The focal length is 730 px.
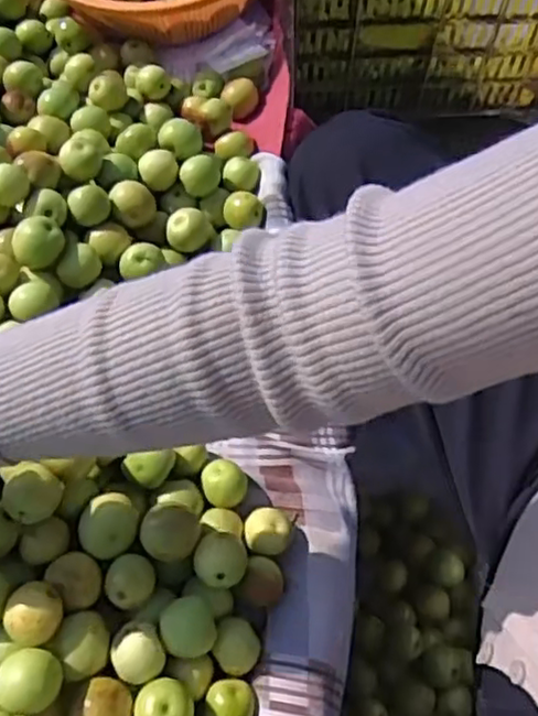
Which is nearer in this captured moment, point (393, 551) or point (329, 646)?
point (329, 646)

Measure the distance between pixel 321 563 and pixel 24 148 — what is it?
0.385 m

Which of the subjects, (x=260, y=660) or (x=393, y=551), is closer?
(x=260, y=660)

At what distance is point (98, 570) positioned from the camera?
1.454 ft

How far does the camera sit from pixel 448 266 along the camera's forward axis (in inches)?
10.59

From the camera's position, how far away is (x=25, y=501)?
0.425 m

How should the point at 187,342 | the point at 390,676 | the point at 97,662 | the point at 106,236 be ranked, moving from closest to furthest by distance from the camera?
the point at 187,342 < the point at 97,662 < the point at 106,236 < the point at 390,676

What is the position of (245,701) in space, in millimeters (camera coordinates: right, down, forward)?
(-15, 198, 443)

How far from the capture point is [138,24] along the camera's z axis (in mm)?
663

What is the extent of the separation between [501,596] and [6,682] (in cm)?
27.4

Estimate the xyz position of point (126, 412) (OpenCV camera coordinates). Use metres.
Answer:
(-0.063, 0.023, 0.323)

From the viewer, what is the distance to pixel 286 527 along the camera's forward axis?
48.9cm

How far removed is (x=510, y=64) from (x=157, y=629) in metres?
0.956

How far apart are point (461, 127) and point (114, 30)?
0.655m

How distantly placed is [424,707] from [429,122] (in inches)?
32.58

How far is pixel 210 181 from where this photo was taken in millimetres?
585

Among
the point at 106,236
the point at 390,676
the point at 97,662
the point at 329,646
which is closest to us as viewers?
the point at 97,662

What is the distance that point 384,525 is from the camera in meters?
0.770

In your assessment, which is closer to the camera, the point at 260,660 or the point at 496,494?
the point at 260,660

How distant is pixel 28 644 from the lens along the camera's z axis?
408 mm

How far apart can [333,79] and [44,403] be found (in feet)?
2.987

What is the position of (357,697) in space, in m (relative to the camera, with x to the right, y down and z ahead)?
(0.078, 0.301, 0.687)

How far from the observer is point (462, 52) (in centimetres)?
104.0
